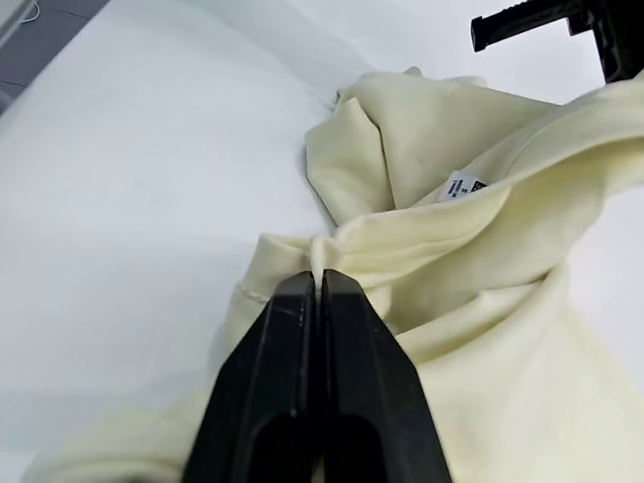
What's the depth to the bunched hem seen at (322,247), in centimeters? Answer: 10.2 cm
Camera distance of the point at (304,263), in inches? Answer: 3.9 in
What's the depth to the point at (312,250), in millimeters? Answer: 101 mm
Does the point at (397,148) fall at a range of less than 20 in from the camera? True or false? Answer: true
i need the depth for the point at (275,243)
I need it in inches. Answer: 4.0 in
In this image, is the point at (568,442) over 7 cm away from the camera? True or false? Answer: true
